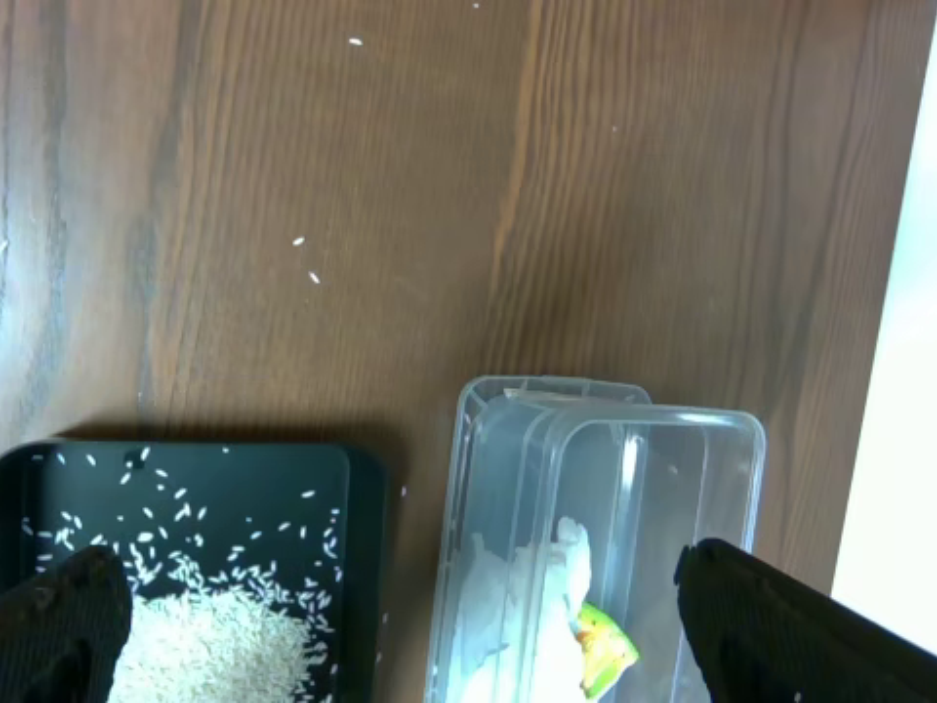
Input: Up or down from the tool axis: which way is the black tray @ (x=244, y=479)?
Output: Move down.
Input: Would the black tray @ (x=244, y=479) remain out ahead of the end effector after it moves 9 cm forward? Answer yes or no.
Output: Yes
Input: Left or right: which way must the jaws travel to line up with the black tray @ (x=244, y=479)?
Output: I'd say left.
